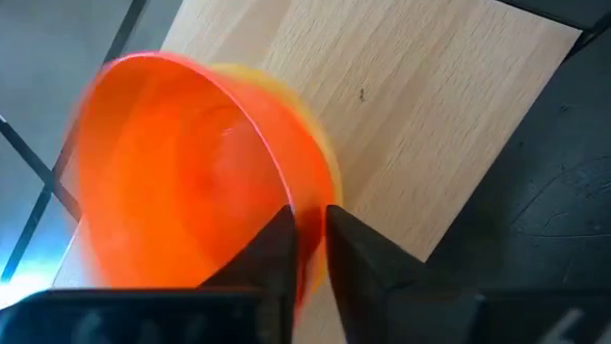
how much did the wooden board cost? can't tell from the photo
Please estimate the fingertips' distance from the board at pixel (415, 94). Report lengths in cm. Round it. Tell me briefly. roughly 9 cm
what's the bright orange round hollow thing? a cup or bowl
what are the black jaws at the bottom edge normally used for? They're used to grip and hold objects.
